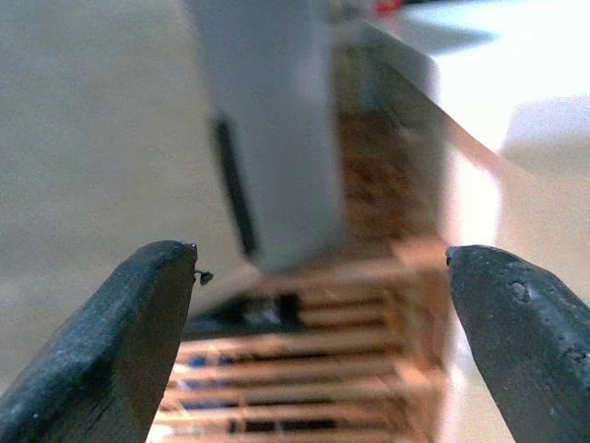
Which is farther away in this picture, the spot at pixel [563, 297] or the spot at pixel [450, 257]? The spot at pixel [450, 257]
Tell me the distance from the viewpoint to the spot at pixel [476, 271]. About 8.4 cm
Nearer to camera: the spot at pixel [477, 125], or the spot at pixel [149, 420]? The spot at pixel [149, 420]
